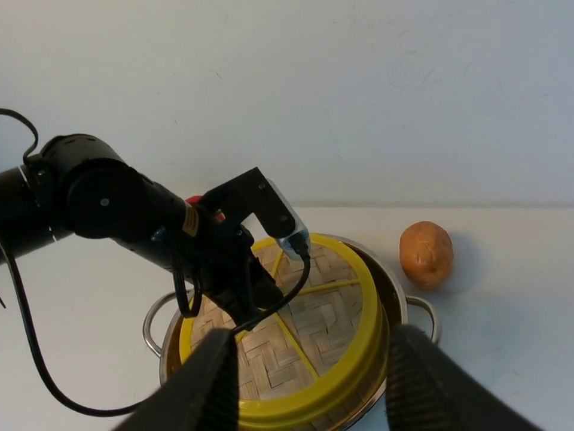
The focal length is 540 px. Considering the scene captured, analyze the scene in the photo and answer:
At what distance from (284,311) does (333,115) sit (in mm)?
271

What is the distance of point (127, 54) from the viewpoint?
728 millimetres

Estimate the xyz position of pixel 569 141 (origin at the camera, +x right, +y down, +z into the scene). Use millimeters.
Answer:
(323, -84, 622)

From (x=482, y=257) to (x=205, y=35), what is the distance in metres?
0.436

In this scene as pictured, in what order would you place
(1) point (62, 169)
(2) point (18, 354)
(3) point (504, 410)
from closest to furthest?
(3) point (504, 410), (1) point (62, 169), (2) point (18, 354)

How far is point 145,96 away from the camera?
0.776 m

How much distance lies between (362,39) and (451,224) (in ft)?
0.899

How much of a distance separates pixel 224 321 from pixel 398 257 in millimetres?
252

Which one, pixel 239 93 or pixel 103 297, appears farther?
pixel 103 297

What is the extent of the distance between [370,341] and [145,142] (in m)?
0.499

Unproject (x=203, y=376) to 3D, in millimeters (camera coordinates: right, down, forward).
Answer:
(-14, 27, 92)

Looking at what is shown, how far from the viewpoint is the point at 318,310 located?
0.566 meters

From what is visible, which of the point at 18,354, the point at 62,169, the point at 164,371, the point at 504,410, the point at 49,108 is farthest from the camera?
the point at 49,108

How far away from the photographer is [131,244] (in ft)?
1.331

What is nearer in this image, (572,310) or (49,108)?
(572,310)

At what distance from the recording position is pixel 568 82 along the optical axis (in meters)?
0.572

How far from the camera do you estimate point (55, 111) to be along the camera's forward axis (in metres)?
0.862

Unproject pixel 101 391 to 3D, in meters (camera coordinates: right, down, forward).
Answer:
(-0.232, 0.221, 0.681)

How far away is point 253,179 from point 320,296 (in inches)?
6.59

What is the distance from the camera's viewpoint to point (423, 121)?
665 mm

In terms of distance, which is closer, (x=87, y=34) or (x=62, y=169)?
(x=62, y=169)

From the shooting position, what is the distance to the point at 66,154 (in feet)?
1.229

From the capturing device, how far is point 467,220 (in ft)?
2.366
